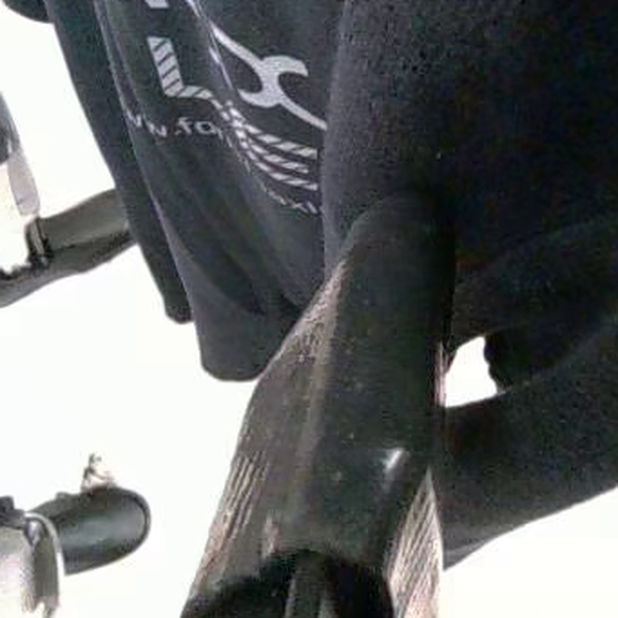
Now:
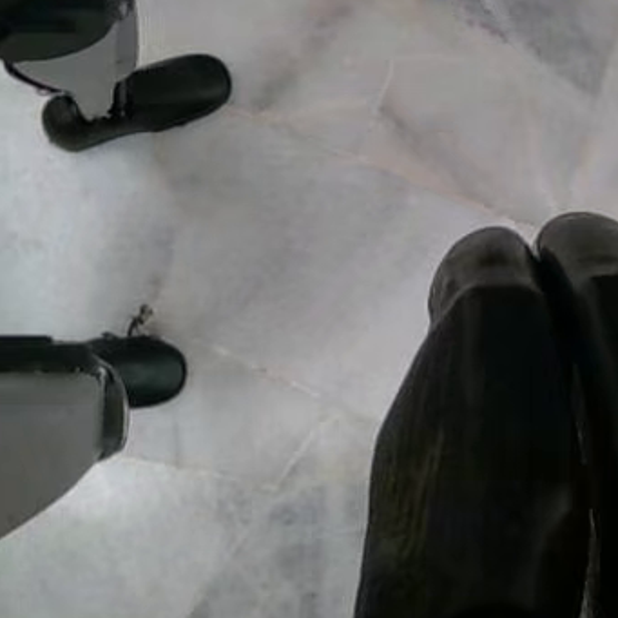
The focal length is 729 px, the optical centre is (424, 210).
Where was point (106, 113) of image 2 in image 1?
[24, 262]
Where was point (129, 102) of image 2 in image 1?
[47, 247]
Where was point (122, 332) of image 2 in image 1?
[76, 488]
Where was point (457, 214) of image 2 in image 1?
hidden
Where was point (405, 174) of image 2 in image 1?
hidden
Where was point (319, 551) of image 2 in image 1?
out of view
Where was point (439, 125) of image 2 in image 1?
hidden
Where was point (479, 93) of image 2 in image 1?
hidden
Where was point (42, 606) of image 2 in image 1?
out of view
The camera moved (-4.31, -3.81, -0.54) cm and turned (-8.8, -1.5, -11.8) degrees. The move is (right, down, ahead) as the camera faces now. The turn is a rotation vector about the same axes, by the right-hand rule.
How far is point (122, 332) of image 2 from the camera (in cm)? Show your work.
Same point in image 1: (76, 488)
Lens distortion: small
Without the rotation = (76, 488) rotated by (8.8, 1.5, 11.8) degrees = (76, 294)
Disparity in x = 76 - 122 = -46 px
Pixels from centre = 76 - 424 = -348 px
Depth = (focal length * move right - pixels from centre * move ahead) / disparity = (729 * (-4.31) - (-348) * (-0.54)) / (-46) = (-3141.99 - 187.92) / (-46) = -3329.91 / (-46) = 72.4 cm
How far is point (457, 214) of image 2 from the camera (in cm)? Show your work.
Same point in image 1: hidden, so can't triangulate
Depth by eye ~ 79.3 cm
